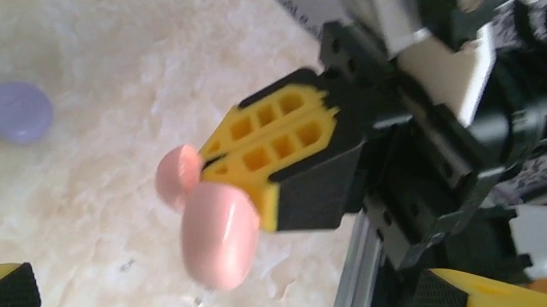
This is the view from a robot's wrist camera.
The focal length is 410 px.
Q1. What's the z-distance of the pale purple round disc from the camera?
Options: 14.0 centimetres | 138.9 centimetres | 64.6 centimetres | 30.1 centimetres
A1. 30.1 centimetres

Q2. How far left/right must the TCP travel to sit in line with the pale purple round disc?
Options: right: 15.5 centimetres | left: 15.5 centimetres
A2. left: 15.5 centimetres

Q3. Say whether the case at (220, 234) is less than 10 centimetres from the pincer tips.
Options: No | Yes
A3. Yes

